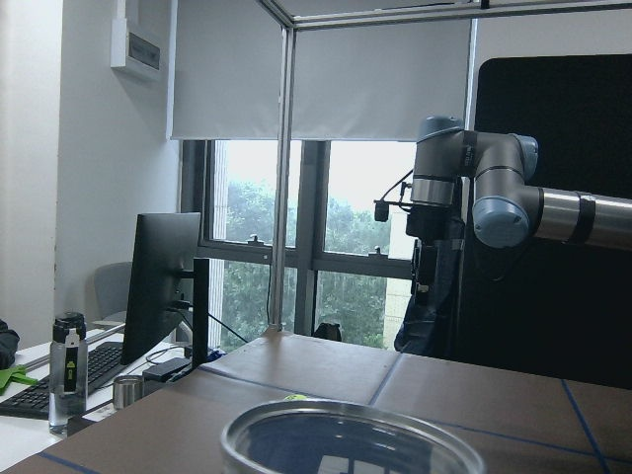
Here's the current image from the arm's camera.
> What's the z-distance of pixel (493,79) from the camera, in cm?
219.2 cm.
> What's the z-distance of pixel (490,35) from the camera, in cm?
226.5 cm.
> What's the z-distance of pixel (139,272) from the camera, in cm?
94.6 cm.
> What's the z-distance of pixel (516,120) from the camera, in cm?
217.1 cm.
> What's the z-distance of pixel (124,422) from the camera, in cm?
76.8 cm.
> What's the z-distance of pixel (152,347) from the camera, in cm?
107.9 cm.
